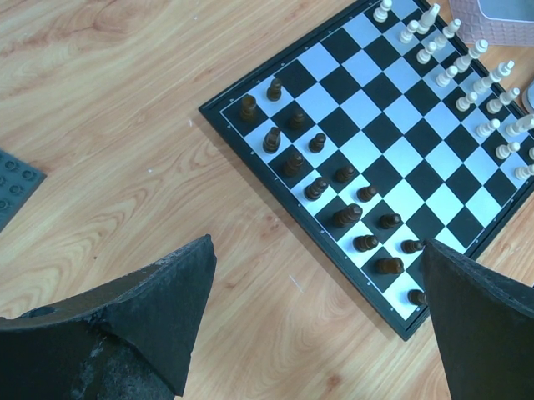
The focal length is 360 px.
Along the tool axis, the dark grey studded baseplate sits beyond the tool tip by 5 in.
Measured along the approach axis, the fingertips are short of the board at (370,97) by 11 in.
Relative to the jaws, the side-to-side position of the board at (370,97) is 2 in to the right.
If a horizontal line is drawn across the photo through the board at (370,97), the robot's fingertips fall below it.
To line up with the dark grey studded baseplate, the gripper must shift left.
